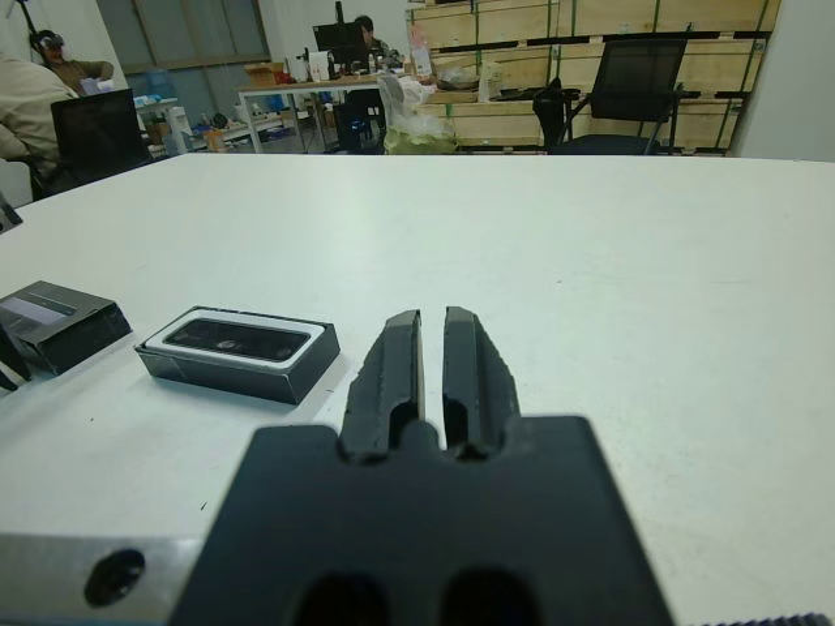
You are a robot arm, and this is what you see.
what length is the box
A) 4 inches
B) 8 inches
A
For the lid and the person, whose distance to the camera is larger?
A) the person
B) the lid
A
